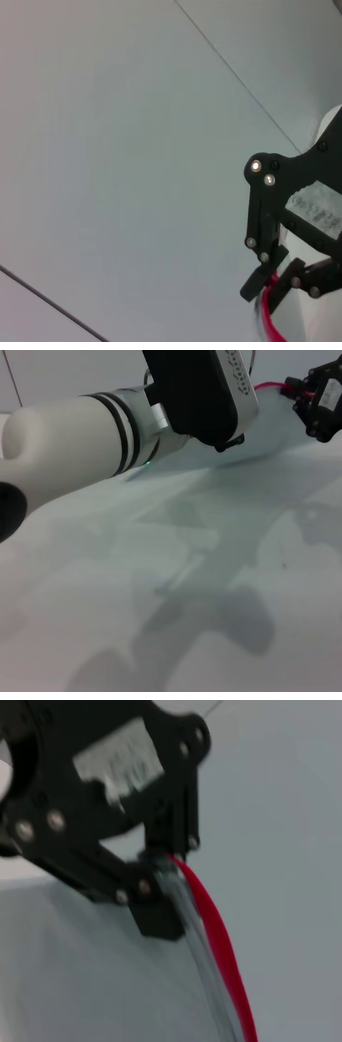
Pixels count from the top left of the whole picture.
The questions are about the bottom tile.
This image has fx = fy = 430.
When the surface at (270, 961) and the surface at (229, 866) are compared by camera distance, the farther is the surface at (229, 866).
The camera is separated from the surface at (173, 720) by 15.2 centimetres.
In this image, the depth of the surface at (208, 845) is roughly 46.8 centimetres.
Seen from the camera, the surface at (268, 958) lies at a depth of 38.7 centimetres.
